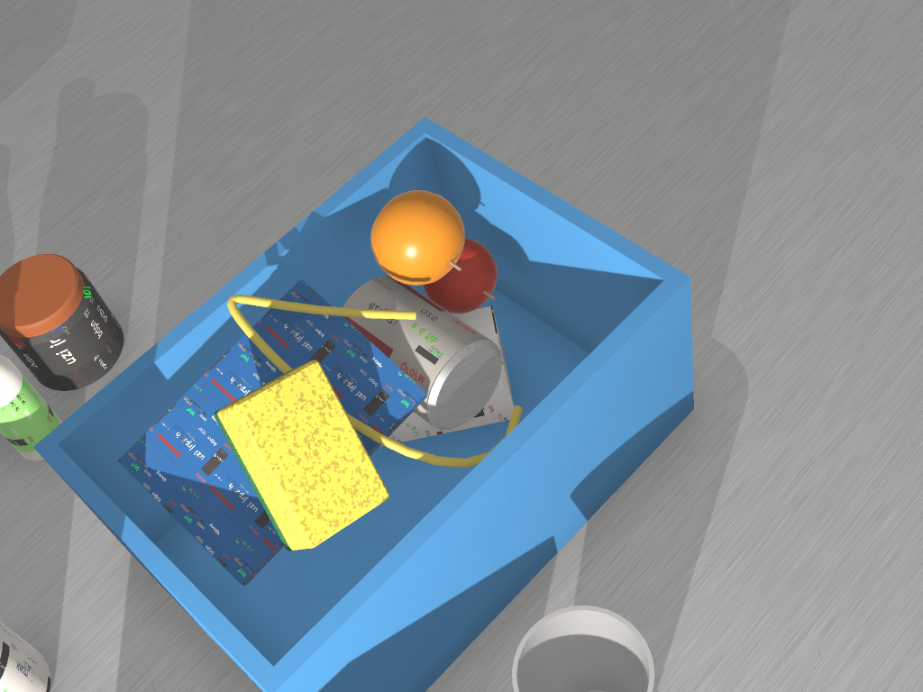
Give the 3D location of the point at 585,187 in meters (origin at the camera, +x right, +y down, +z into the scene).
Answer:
(0.112, -0.143, 1.102)

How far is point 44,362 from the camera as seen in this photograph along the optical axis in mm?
1026

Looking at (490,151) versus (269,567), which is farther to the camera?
(490,151)

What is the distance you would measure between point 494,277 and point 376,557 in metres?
0.232

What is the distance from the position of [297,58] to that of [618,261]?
563 millimetres

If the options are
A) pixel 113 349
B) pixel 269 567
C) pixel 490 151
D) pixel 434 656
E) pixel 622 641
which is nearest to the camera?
pixel 622 641

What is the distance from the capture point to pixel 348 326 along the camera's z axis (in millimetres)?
843

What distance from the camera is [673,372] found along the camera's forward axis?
0.883 m

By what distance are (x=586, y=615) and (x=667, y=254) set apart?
0.390 meters

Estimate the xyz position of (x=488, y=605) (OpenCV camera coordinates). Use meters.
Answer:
(0.019, 0.184, 0.862)

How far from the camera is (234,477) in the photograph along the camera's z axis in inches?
32.18

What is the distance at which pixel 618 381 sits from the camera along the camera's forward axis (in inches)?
32.30

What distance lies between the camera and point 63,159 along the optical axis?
1243 millimetres

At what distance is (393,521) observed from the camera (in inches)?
36.96

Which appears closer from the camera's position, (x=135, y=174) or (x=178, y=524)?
(x=178, y=524)

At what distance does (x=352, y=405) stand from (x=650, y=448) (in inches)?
9.59

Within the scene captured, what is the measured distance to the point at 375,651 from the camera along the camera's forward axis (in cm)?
76.7

